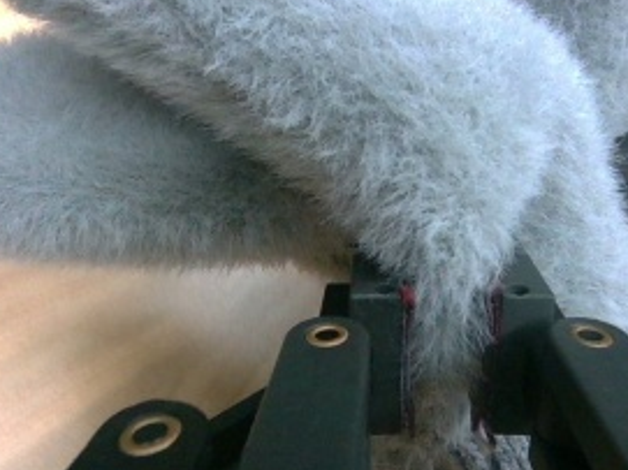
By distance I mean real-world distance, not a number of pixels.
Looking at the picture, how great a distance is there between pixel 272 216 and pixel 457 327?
0.129 ft

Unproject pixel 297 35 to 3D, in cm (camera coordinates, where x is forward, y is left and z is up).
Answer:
(8.4, 0.2, 3.3)

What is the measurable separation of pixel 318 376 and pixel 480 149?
4.5 centimetres

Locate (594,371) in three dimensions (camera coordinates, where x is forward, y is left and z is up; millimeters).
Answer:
(58, -35, -17)

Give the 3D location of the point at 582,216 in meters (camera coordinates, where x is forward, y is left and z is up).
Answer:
(0.091, -0.052, 0.004)

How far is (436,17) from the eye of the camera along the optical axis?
81mm

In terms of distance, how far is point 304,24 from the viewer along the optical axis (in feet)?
0.28

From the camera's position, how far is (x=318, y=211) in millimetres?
95

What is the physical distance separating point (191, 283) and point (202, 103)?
0.451 ft

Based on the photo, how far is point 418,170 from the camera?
8.0 centimetres

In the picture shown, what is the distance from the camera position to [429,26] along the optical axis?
3.15 inches

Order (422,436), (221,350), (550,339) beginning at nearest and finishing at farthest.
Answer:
(550,339), (422,436), (221,350)

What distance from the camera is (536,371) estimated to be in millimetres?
73

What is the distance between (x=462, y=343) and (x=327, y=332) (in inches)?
0.99

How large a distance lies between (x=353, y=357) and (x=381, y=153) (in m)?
0.03

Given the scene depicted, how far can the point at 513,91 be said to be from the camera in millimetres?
82

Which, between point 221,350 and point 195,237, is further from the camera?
point 221,350

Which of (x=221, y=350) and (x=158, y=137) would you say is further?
(x=221, y=350)

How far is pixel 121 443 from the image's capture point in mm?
57

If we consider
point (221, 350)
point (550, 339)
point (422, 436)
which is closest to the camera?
point (550, 339)

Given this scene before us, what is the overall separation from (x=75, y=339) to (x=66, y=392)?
0.02 metres

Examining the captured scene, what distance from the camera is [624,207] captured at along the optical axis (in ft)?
0.37
